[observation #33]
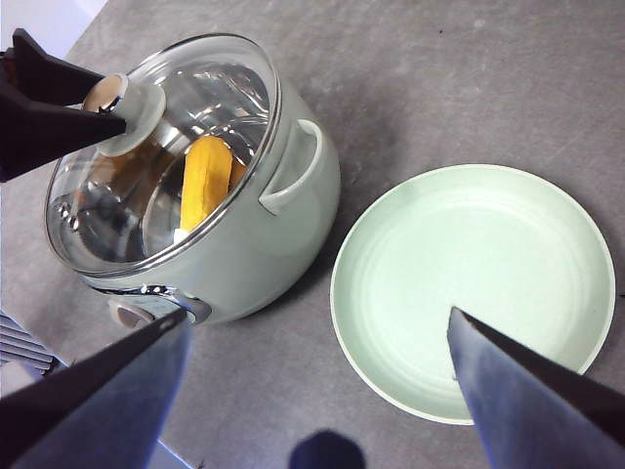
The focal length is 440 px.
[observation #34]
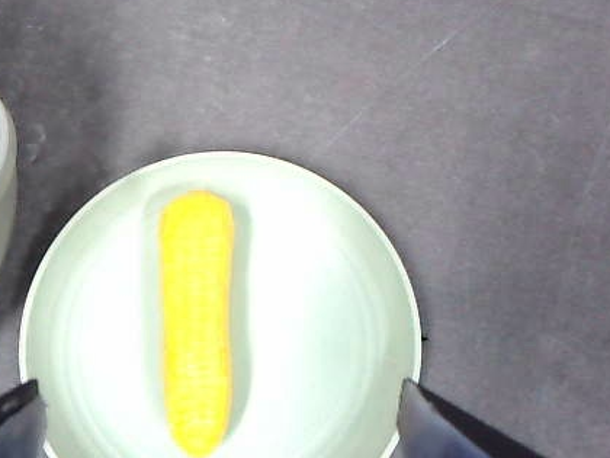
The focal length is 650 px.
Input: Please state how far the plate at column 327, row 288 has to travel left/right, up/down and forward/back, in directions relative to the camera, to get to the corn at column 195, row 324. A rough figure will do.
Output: 7cm left, 2cm down, 4cm back.
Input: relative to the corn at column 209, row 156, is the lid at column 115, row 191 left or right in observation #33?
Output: Left.
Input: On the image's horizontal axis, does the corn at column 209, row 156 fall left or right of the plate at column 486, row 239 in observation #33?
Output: Left.
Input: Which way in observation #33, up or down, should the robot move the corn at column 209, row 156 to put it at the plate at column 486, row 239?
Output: Down.
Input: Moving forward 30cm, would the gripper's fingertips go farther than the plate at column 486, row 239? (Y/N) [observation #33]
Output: Y.
